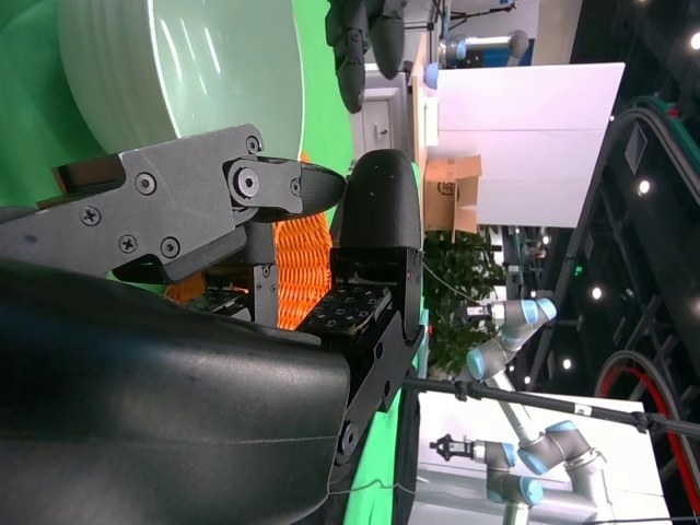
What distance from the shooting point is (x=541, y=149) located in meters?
2.563

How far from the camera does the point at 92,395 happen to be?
60mm

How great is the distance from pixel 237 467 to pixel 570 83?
267.1 centimetres

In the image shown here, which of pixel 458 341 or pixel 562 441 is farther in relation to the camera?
pixel 458 341

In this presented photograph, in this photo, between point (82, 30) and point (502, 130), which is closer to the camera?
point (82, 30)

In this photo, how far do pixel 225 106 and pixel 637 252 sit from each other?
559.5 cm

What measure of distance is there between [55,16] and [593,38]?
21.442 feet

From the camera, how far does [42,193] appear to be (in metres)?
0.231

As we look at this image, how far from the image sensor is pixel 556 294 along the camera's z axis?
5.577m

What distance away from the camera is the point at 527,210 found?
9.557 feet

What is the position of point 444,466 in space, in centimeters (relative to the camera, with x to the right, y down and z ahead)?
(33.0, 75.8, 156.0)

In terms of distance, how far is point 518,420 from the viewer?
1.598 metres

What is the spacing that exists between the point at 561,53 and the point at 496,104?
4.000m

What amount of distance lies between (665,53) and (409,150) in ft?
12.199

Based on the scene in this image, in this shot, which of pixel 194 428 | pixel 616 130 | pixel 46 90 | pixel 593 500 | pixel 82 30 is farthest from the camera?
pixel 616 130

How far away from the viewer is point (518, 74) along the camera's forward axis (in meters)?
2.274

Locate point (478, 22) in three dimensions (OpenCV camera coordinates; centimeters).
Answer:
(128.5, -249.5, 439.2)

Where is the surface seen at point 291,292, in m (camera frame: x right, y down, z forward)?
(-0.071, 0.035, 0.477)

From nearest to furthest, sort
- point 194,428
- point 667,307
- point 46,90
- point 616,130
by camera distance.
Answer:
1. point 194,428
2. point 46,90
3. point 667,307
4. point 616,130

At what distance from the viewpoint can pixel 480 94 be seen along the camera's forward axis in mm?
2382

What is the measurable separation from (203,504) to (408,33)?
8.319 feet

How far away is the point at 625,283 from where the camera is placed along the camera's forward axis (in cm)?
497.2

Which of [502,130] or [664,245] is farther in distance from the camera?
[664,245]
